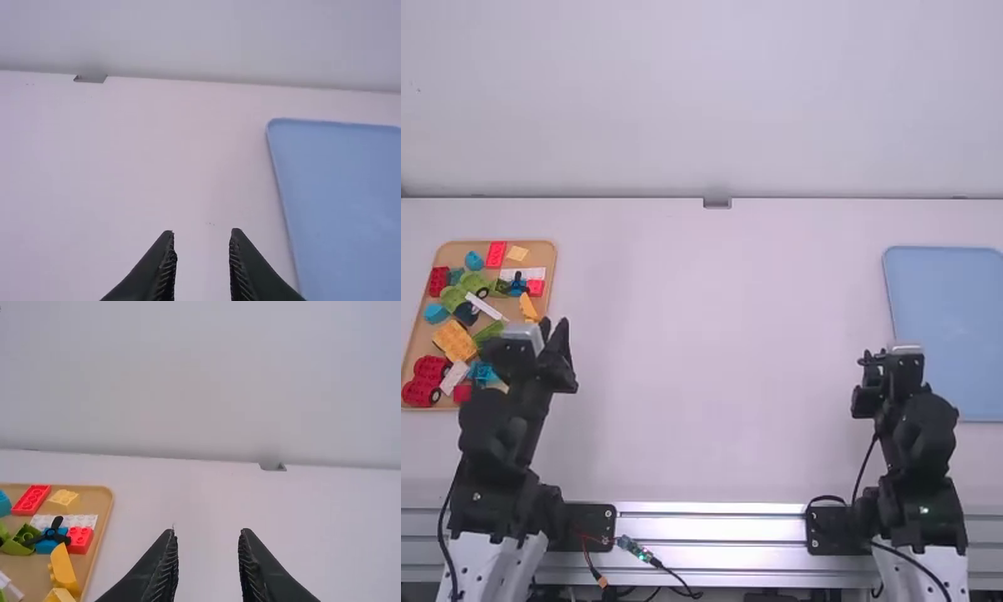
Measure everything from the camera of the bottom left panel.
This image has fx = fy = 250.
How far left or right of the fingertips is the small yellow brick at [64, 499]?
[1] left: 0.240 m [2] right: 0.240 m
1
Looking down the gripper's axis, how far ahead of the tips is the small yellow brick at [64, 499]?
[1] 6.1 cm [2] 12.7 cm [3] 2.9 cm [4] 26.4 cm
4
